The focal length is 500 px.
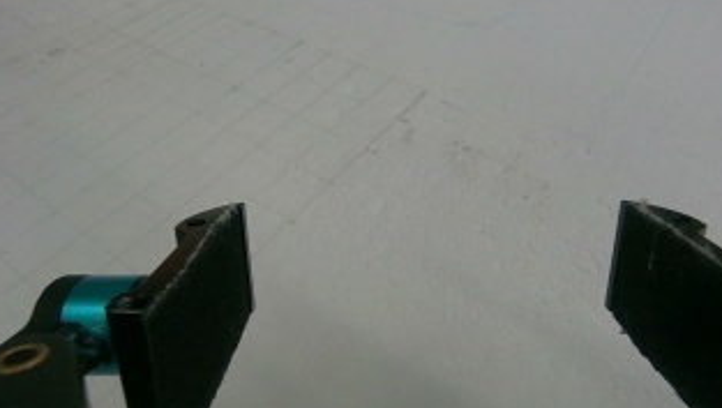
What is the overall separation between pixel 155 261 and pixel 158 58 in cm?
13.3

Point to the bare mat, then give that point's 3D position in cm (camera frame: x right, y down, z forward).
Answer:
(432, 169), at (2.9, -1.4, 20.1)

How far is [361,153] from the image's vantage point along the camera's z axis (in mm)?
210

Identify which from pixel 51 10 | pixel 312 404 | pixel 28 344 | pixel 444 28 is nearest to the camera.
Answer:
pixel 28 344

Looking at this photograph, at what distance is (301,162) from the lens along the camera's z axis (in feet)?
0.681

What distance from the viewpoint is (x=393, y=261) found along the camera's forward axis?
0.172 m

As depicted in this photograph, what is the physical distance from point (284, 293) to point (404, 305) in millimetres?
40

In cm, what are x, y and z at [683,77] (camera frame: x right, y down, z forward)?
(15.5, -6.1, 23.5)

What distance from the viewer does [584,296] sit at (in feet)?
0.523

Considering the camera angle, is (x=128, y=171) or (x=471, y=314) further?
(x=128, y=171)

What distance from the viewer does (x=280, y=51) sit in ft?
0.866

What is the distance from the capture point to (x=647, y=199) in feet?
0.609

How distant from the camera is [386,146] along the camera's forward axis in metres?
0.212

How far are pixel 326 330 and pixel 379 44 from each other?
0.165 meters

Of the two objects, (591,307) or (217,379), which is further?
(591,307)

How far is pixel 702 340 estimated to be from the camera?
7.4cm

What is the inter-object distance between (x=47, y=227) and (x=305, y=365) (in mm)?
116

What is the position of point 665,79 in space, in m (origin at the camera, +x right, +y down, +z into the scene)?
(0.146, -0.060, 0.235)
